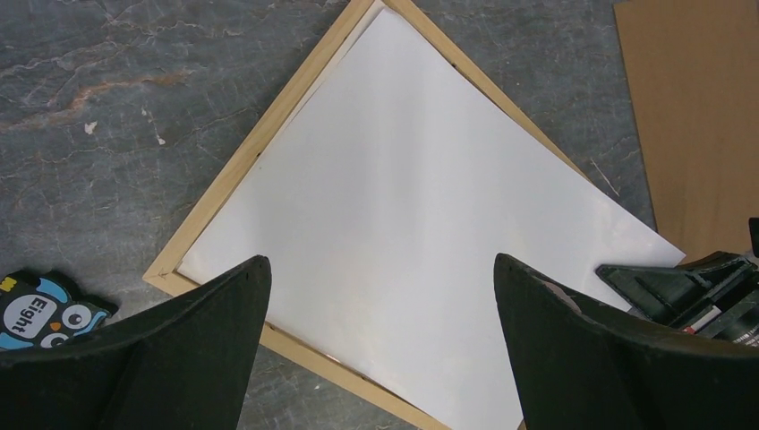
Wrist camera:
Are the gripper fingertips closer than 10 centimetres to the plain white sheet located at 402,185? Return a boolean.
false

